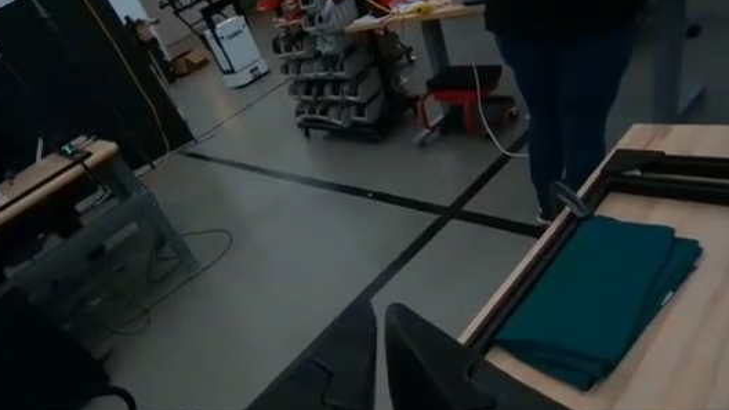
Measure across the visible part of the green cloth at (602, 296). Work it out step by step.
Real size ≈ 12.8 cm
Edge pixels: (555, 260), (644, 329)
Apparent size = √((644 − 555)² + (329 − 260)²) = 113 px
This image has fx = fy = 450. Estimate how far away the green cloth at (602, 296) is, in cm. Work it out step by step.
Depth = focal length × real size / apparent size = 450 × 12.8 / 113 = 51.0 cm
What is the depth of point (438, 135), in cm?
312.9
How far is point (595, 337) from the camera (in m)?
0.460
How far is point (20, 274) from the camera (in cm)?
229.3
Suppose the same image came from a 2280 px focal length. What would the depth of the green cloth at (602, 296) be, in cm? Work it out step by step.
Depth = focal length × real size / apparent size = 2280 × 12.8 / 113 = 258.3 cm
